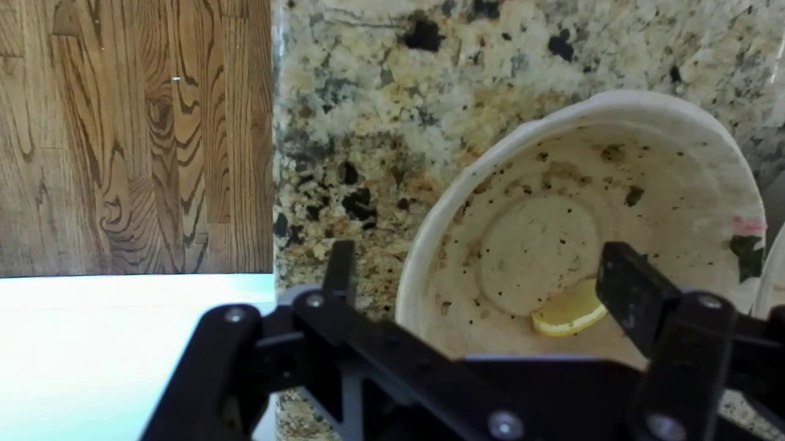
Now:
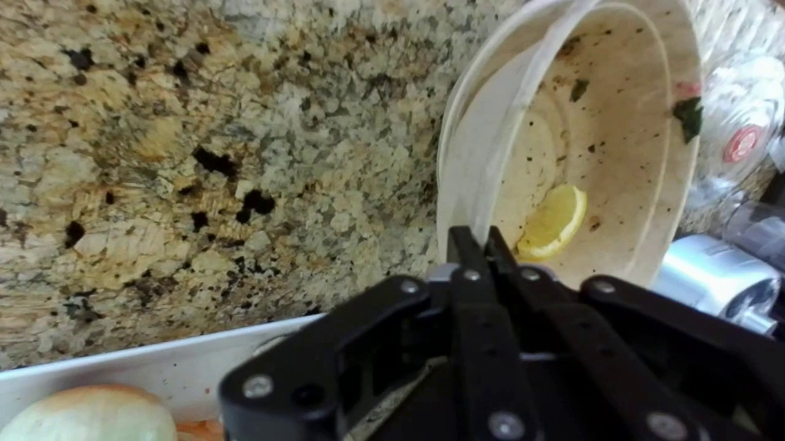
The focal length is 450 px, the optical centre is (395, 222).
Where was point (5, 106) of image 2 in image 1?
[371, 294]
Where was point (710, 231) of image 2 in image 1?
out of view
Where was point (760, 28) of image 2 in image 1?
out of view
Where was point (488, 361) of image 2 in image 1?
on the gripper
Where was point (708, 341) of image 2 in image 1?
on the gripper
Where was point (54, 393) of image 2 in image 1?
out of view
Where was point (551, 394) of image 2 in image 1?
on the gripper
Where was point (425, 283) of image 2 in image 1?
on the gripper
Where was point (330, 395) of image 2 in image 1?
on the gripper
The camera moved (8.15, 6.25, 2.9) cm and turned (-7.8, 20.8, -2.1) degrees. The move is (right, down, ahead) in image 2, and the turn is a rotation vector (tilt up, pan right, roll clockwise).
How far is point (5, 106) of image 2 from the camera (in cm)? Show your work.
In image 1: (371, 294)
Lens distortion: small
Corrected for the turn = (371, 294) rotated by (7.8, -20.8, 2.1) degrees = (196, 231)
Shift in x = 196 - 5 = 191 px
Pixels from centre = 196 - 395 = -199 px
Depth = (focal length * move right - pixels from centre * move ahead) / shift = (450 * 8.15 - (-199) * 2.9) / 191 = (3667.5 - (-577.1)) / 191 = 4244.6 / 191 = 22.2 cm
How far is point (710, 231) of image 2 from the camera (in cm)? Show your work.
In image 1: out of view, so can't triangulate
Depth ~ 71.4 cm
